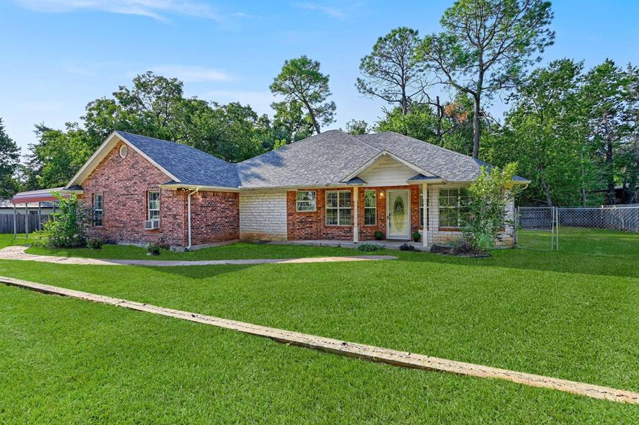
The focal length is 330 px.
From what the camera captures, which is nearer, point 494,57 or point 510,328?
point 510,328

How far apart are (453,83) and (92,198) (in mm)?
25324

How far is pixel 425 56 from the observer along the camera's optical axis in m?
26.4

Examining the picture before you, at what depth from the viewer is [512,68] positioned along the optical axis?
80.7 ft

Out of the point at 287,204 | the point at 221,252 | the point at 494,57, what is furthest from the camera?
the point at 494,57

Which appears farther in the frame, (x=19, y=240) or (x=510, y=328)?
(x=19, y=240)

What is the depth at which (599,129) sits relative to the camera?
2942cm

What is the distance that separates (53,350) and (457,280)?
24.3 feet

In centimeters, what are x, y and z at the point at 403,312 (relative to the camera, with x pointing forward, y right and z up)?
(547, 138, -164)

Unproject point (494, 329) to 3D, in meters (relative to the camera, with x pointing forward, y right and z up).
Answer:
(4.71, 2.47, -1.66)

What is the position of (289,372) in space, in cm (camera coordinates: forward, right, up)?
(362, -32, -175)

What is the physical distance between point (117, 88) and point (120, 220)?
15.9 m

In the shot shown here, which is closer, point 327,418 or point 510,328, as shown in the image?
point 327,418

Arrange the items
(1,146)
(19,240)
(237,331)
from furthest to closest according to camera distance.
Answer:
(1,146) → (19,240) → (237,331)

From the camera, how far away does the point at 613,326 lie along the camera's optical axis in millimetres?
4790

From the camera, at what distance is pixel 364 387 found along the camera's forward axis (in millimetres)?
3316

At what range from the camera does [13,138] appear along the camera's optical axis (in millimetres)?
38841

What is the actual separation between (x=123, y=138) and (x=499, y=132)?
84.8ft

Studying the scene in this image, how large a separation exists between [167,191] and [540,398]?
533 inches

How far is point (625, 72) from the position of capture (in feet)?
89.2

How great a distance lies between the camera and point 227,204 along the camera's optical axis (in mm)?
15353

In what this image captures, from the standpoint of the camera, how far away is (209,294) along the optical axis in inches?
263

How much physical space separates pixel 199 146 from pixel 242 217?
42.8 ft
